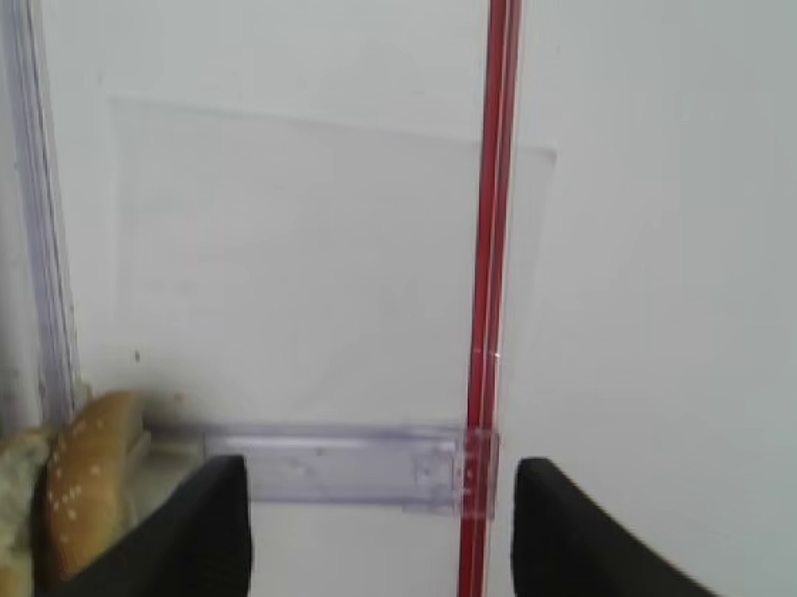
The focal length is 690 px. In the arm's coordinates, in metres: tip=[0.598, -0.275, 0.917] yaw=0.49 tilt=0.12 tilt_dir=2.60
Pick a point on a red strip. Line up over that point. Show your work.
Red strip: pixel (482, 358)
Going straight down, the gripper lands at: (404, 302)
Gap right in the image ~ 0.030 m
Gap up in the image ~ -0.022 m
Image right, in the arm's axes = (cos(yaw), sin(yaw)) = (cos(0.49), sin(0.49)) = (0.882, 0.471)
Image up, in the arm's axes = (-sin(yaw), cos(yaw)) = (-0.471, 0.882)
Move = gap right * image right + gap up * image up = 0.030 * (0.882, 0.471) + (-0.022) * (-0.471, 0.882) = (0.037, -0.005) m
New position = tip + move = (0.598, -0.275) + (0.037, -0.005) = (0.635, -0.280) m
Distance to move = sqrt(0.037**2 + (-0.005)**2) = 0.037 m
Lined up already (within 0.02 m)? 0.037 >= 0.02, so no
